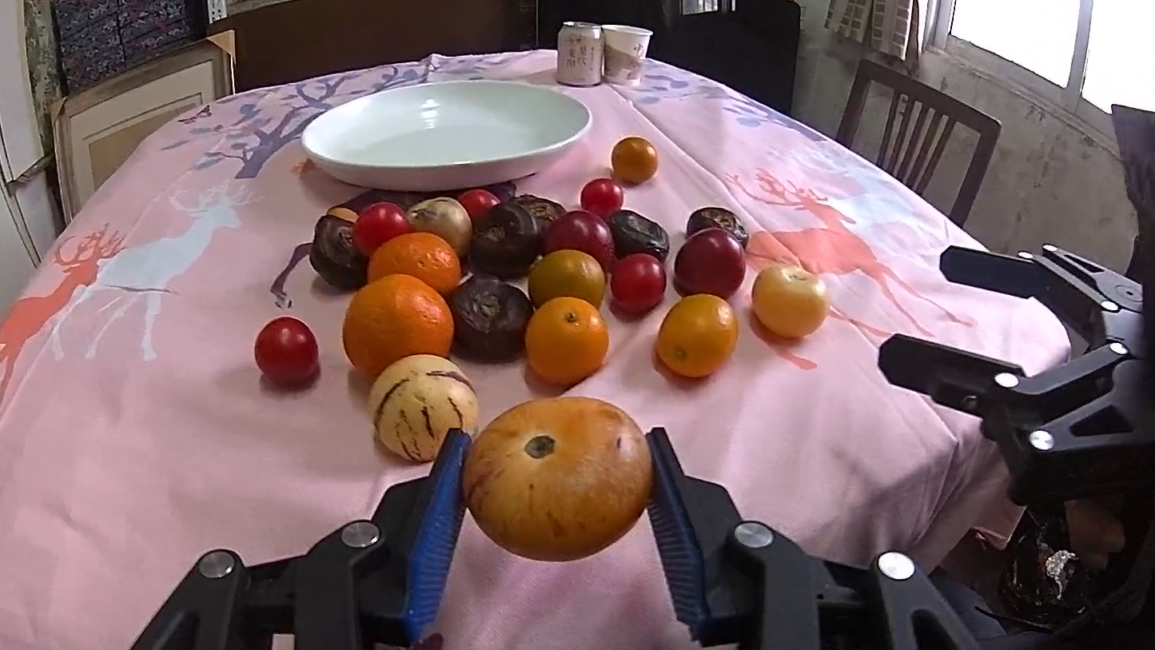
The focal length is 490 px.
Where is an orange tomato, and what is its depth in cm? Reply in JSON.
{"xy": [697, 337], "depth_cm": 20.1}
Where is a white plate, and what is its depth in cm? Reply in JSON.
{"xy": [462, 132], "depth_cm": 44.5}
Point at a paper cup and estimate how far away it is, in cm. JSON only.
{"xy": [626, 45], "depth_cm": 60.5}
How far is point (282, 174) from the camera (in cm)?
37.9
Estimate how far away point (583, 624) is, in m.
0.121
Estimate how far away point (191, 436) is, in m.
0.167
